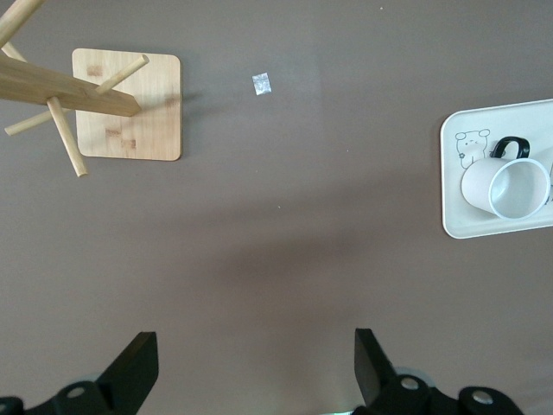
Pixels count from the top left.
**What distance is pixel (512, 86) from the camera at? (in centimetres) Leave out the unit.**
54.4

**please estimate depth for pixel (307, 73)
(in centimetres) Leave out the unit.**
52.5

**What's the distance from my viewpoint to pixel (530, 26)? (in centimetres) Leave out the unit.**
52.5

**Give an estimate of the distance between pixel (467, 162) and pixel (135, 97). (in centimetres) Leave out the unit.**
55.5

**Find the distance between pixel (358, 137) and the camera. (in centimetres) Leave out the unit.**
55.0

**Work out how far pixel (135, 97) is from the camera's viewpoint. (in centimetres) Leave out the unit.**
51.4

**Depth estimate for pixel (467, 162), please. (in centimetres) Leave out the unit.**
56.8

